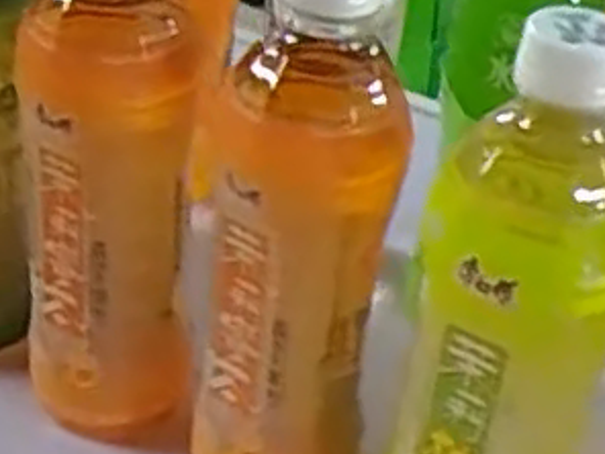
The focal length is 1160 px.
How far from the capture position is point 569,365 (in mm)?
339

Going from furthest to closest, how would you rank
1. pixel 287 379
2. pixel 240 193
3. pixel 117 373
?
pixel 117 373 > pixel 287 379 > pixel 240 193

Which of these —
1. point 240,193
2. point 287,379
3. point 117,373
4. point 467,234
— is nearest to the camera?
point 467,234

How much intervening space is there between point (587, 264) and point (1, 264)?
25.3 centimetres

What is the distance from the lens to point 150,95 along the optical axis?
381mm

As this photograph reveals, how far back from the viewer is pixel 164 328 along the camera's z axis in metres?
0.45

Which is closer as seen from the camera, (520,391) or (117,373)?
(520,391)

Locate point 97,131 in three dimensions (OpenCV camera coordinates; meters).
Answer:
(-0.068, -0.032, 0.384)

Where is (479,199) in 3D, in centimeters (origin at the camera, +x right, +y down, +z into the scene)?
(5.0, -0.8, 32.7)

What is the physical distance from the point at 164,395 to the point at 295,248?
12.4cm

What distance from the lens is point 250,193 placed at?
0.36m

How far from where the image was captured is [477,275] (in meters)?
0.33

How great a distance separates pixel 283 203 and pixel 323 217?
0.54 inches

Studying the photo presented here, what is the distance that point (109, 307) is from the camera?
43.1 cm

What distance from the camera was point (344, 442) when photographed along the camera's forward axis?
42.4 cm

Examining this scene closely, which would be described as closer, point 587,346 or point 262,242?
point 587,346

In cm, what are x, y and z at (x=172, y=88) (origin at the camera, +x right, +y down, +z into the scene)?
(-4.3, -4.6, 38.5)

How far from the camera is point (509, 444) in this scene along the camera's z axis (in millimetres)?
358

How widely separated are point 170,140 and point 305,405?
10.5 cm

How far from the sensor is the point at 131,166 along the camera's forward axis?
39.6 centimetres

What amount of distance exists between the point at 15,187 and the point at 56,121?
0.256 ft

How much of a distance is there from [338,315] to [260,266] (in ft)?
0.11
